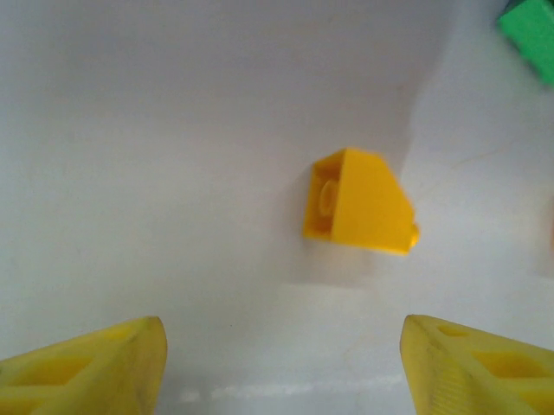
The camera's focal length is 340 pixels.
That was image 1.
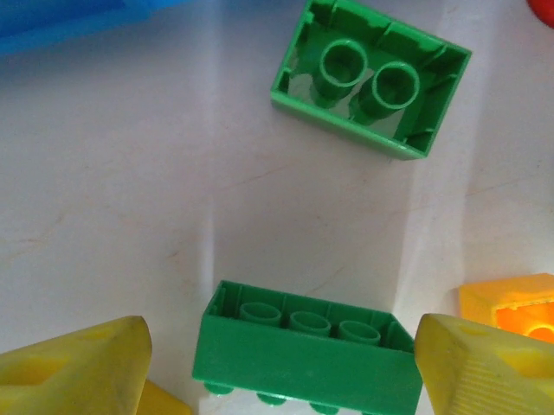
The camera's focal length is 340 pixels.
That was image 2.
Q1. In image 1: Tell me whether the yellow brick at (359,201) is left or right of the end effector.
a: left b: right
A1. b

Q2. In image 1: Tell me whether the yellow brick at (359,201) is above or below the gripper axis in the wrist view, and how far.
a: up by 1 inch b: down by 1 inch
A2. a

